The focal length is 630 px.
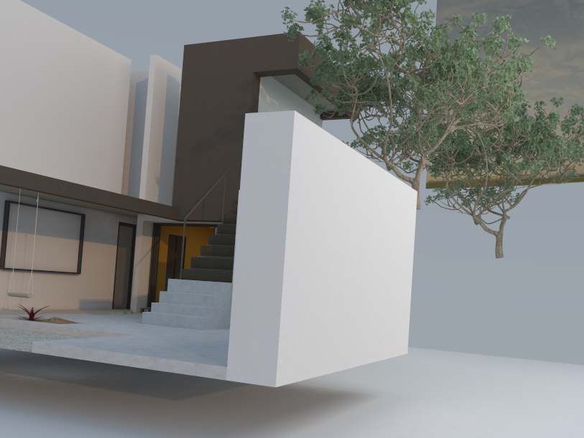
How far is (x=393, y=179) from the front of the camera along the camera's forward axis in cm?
817

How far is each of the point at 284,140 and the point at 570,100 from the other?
1840 cm

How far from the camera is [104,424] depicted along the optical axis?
244 inches

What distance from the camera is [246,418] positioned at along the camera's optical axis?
6.91 m

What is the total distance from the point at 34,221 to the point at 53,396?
5.87 m

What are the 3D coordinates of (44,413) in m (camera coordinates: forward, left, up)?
(6.54, 2.59, -2.03)

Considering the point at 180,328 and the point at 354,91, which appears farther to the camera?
the point at 354,91

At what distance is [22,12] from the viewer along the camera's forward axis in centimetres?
1231

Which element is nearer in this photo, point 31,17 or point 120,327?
point 120,327

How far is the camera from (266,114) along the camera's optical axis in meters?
5.61

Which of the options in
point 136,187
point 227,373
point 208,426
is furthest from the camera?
point 136,187

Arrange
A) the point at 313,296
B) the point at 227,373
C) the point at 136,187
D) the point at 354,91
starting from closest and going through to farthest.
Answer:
the point at 227,373 → the point at 313,296 → the point at 354,91 → the point at 136,187

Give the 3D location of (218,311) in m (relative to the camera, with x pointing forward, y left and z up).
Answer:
(9.80, 1.15, -1.44)

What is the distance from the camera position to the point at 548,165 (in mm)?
14970

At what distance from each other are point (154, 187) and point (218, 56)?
10.8 feet

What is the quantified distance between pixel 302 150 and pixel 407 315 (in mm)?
4141

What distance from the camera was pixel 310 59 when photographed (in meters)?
11.9

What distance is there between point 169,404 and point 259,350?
2601mm

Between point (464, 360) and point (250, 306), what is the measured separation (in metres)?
10.9

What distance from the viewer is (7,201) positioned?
11.9 m

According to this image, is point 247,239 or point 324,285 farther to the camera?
point 324,285

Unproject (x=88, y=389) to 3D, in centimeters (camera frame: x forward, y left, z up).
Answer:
(804, 261, -219)

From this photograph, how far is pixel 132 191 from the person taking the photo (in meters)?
15.5
